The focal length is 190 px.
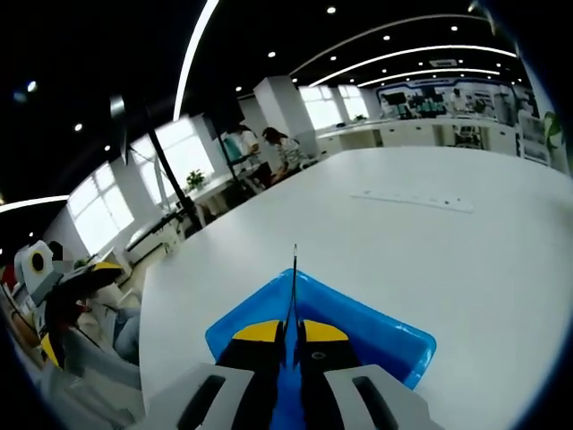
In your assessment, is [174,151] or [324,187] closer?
[324,187]

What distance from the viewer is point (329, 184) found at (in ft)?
1.92

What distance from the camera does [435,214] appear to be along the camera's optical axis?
0.856 ft

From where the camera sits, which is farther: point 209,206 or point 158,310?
point 209,206

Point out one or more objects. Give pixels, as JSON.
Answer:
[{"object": "tweezers", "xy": [294, 286]}]

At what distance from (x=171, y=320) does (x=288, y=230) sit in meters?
0.30

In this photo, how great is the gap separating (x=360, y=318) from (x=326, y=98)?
6500 mm

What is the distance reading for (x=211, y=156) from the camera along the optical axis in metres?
3.99

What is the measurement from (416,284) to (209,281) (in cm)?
34.8

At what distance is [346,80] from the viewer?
4671mm

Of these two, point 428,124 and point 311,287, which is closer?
point 311,287

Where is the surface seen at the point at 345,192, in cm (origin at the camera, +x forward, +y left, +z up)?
(48.2, -15.0, 10.0)

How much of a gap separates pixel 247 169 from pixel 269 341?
218.9cm

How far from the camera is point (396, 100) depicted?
143.08 inches

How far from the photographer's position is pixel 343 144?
2731 millimetres

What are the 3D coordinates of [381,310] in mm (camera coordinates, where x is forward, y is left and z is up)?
(172, -99, -87)

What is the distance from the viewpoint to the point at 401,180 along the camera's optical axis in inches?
16.63

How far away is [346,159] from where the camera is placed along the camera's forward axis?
2.687ft
